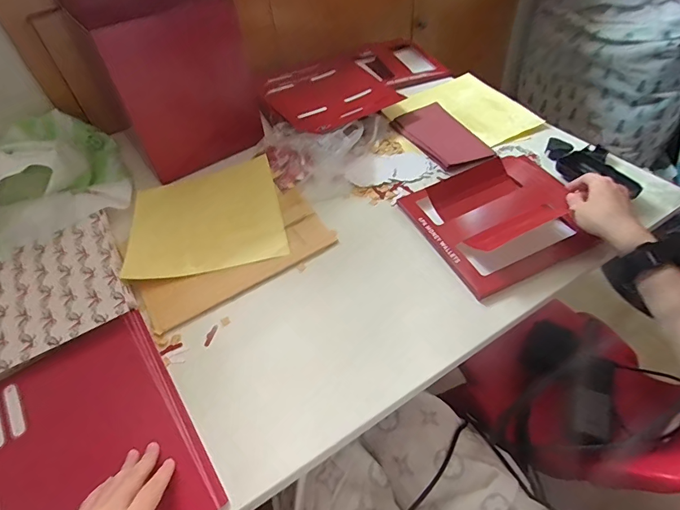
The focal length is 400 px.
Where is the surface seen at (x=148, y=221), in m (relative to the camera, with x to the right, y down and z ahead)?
(-0.287, -0.050, 0.594)

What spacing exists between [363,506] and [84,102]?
80.2cm

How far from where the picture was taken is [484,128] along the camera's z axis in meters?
0.73

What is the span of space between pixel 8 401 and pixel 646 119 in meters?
1.57

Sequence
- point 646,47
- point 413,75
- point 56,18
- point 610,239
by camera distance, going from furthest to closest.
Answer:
point 646,47, point 413,75, point 56,18, point 610,239

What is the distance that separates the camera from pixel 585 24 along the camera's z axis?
117.1 cm

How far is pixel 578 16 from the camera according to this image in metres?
1.17

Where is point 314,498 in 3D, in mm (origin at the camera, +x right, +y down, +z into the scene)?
(-29, 282, 461)

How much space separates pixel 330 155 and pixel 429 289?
24.6 cm

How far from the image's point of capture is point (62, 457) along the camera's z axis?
0.39 meters

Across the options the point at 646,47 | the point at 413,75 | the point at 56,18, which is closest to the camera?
the point at 56,18

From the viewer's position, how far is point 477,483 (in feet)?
1.50

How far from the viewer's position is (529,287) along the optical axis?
0.48 metres

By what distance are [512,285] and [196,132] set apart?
1.790 ft

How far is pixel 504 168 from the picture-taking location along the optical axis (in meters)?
0.58

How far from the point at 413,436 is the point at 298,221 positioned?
324 mm

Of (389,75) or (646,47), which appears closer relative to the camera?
(389,75)

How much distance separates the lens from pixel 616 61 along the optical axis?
1143mm

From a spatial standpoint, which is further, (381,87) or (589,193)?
(381,87)

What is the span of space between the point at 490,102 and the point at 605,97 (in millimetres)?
754

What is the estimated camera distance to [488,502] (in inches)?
17.67

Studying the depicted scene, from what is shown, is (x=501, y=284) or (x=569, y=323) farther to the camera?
(x=569, y=323)

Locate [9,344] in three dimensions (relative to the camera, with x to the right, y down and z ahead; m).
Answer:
(-0.375, 0.102, 0.446)
